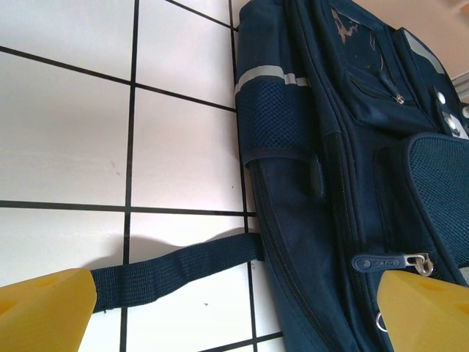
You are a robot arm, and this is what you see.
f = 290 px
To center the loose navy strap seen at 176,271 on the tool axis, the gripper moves 4.1 cm left and 7.5 cm down.
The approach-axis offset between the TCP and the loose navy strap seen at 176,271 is 8.1 cm.
